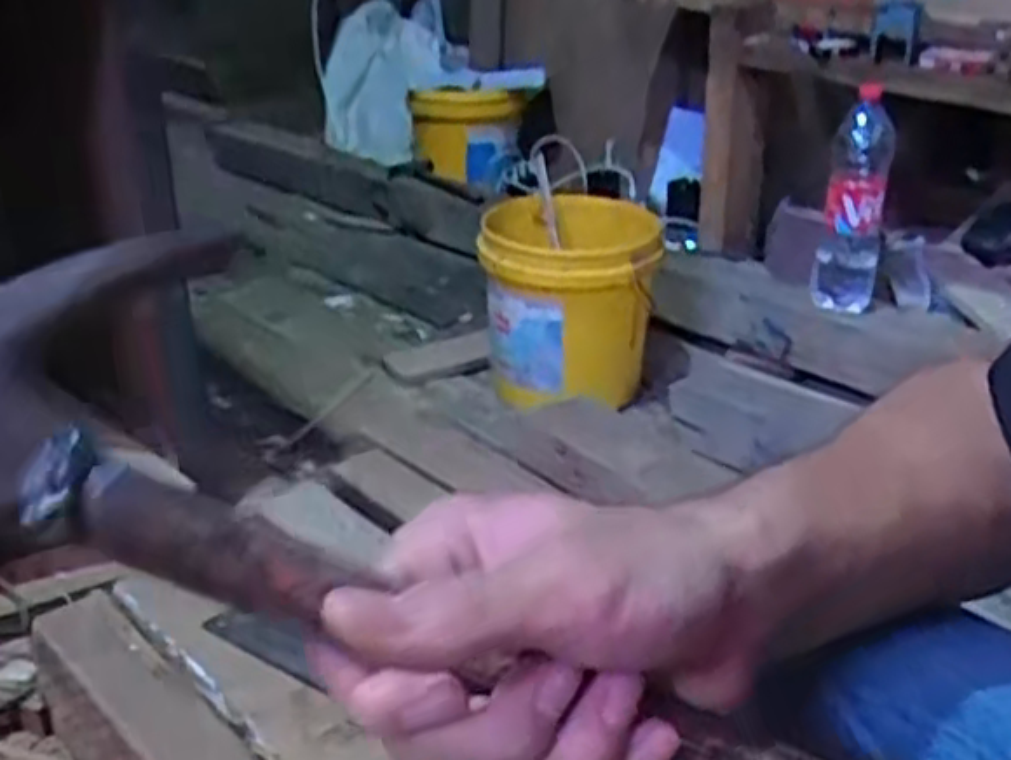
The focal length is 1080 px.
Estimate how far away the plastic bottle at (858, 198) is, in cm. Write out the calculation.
Endpoints: (876, 81), (838, 312)
True span ≈ 33.2 cm
Span in pixels = √((876 − 838)² + (312 − 81)²) = 234 px
Distance = focal length × true span ÷ span in pixels = 1080 × 33.2 ÷ 234 = 153.2 cm
